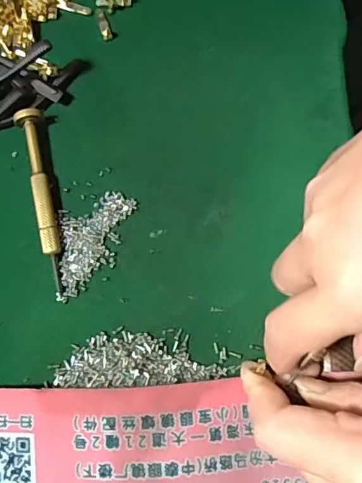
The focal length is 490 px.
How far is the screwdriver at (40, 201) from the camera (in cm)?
24.4
